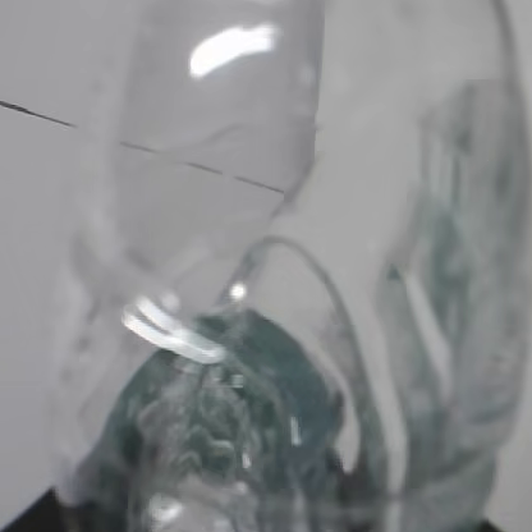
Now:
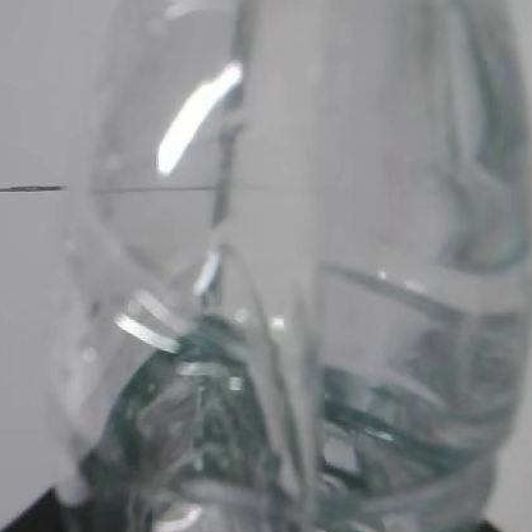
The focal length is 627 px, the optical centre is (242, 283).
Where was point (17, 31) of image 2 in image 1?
out of view
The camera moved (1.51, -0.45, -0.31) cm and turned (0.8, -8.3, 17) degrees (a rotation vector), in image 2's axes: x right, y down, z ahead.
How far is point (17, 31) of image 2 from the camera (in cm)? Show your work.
In image 1: out of view, so can't triangulate
Estimated depth ≈ 36.7 cm
